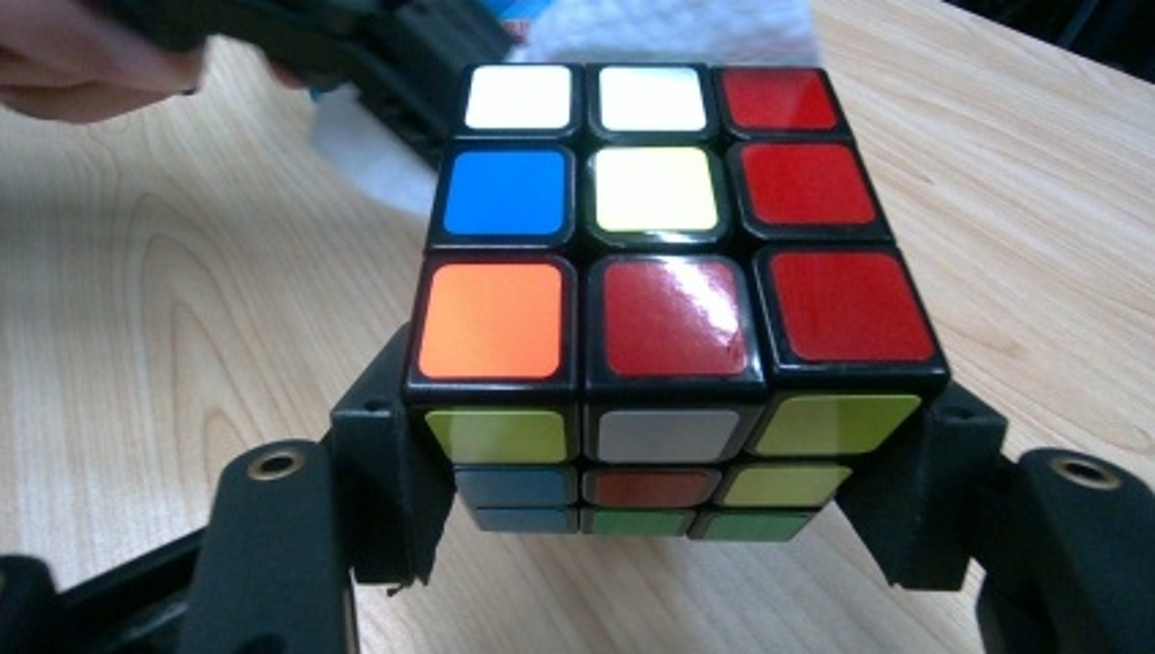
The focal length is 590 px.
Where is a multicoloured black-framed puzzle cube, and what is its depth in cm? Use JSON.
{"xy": [676, 352], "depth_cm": 5.5}
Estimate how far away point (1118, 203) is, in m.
0.250
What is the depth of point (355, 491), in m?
0.061
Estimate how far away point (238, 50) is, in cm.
31.0
